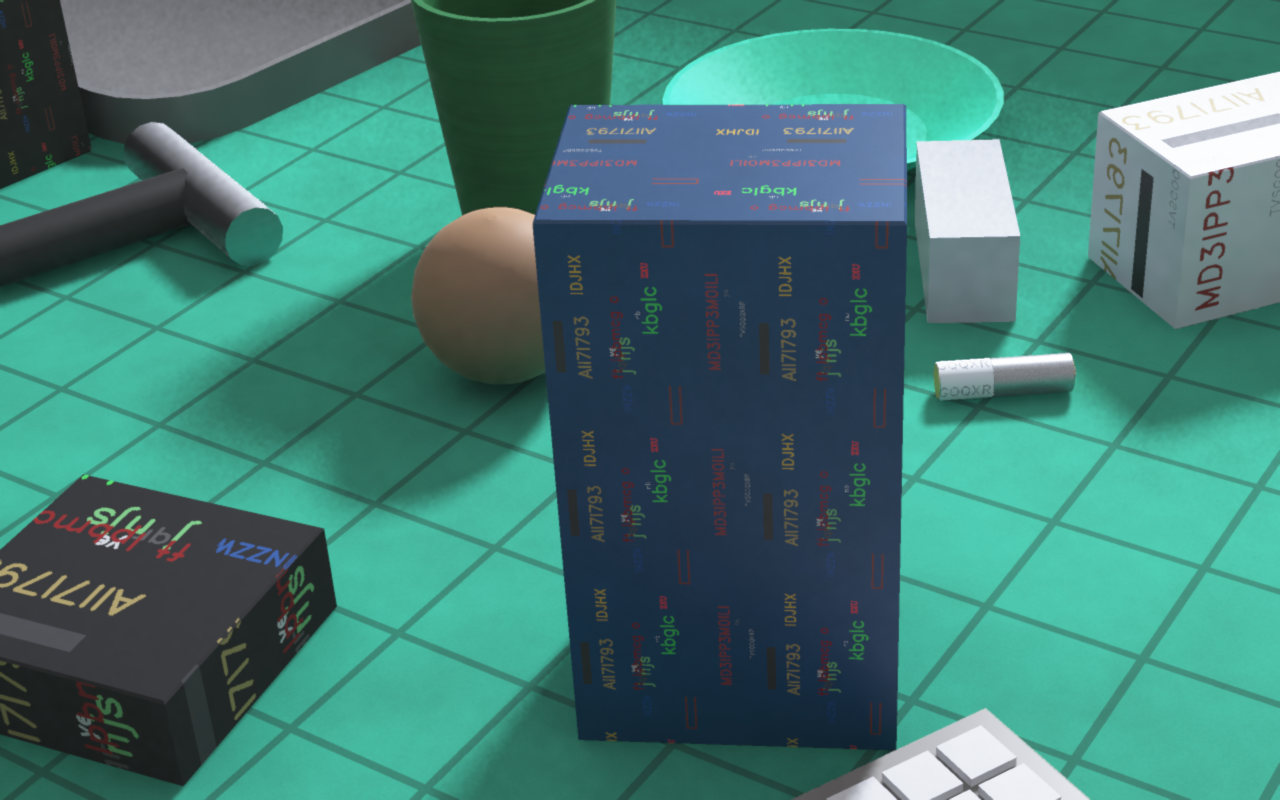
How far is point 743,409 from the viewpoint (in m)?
0.55

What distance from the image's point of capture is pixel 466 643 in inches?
26.26

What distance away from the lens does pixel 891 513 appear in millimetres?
567

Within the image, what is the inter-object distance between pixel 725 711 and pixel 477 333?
205 mm

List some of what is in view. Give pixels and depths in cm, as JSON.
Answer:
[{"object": "hammer", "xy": [145, 212], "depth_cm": 89.7}, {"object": "box", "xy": [729, 417], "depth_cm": 55.6}]

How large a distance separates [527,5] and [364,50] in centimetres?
18.9

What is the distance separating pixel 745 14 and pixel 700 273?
587 millimetres

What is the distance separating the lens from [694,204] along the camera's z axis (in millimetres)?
533

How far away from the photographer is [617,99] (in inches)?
39.84

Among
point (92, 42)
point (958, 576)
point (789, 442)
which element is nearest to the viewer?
point (789, 442)

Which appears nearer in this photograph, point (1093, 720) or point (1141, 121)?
point (1093, 720)

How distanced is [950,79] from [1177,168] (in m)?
0.21

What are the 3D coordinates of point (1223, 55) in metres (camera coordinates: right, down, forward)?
(0.286, -0.169, 1.019)

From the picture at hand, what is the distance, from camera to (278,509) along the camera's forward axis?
735 millimetres

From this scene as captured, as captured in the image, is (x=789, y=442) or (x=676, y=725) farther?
(x=676, y=725)

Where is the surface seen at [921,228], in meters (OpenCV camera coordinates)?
(0.115, -0.070, 0.847)

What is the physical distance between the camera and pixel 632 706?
615 mm

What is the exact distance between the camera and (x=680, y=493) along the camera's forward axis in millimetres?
571
